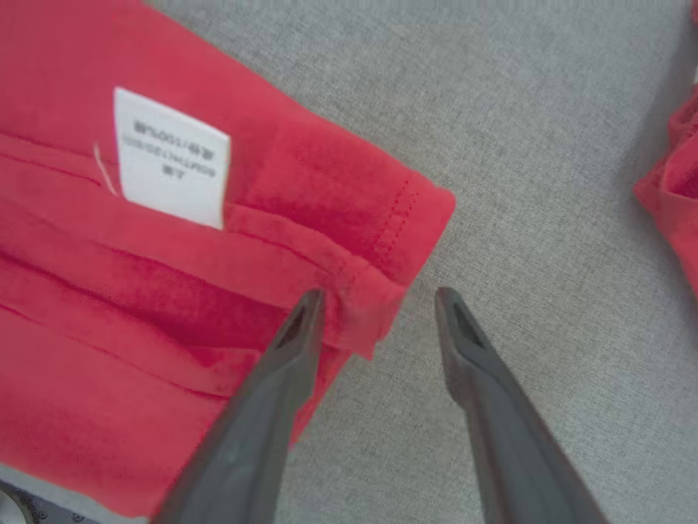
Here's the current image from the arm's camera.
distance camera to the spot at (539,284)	0.135 m.
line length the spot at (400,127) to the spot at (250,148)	0.053 m.
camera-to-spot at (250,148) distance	0.122 m.
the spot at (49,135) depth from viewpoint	0.120 m.
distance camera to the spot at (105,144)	0.119 m.
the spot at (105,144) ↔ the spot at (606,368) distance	0.202 m.
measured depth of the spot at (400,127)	0.132 m.
